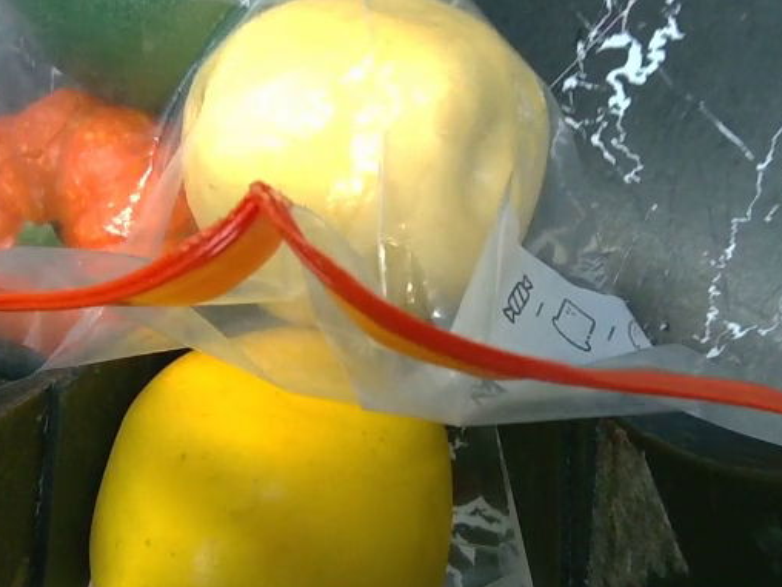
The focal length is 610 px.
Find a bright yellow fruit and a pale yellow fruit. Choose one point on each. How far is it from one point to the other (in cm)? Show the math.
Bright yellow fruit: pixel (265, 512), depth ≈ 9.7 cm
Pale yellow fruit: pixel (377, 103), depth ≈ 11.2 cm
Gap in the image plane ≈ 7.2 cm
Depth gap = 11.2 − 9.7 = 1.5 cm
Distance = √(gap in the image plane² + depth gap²) = √(7.2² + 1.5²) = 7.4 cm
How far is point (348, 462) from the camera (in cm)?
10.2
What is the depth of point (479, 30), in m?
0.125
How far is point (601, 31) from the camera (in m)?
0.158
